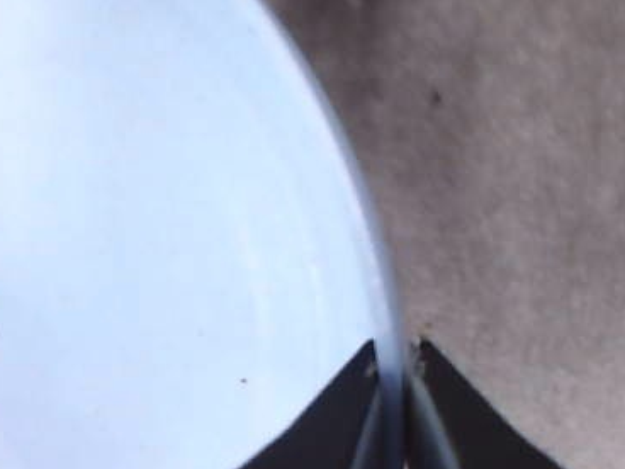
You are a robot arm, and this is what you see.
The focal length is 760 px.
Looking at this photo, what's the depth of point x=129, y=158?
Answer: 170 millimeters.
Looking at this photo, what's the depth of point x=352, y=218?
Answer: 114 millimeters.
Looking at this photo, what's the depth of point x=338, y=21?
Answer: 295 millimeters.
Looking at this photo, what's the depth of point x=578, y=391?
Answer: 233 millimeters.
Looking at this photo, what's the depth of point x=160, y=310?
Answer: 177 millimeters.
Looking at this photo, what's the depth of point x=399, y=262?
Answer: 273 millimeters.
